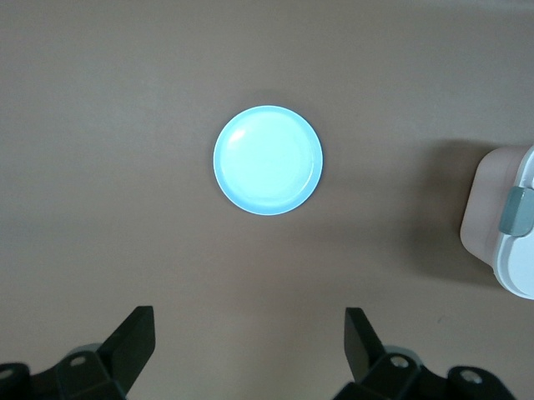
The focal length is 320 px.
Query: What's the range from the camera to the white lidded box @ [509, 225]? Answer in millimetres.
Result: 430 mm
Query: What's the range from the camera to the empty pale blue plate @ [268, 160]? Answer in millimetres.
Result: 565 mm
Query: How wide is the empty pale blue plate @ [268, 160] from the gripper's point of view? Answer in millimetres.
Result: 187 mm
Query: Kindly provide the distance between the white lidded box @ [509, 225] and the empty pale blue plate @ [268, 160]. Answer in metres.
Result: 0.367 m
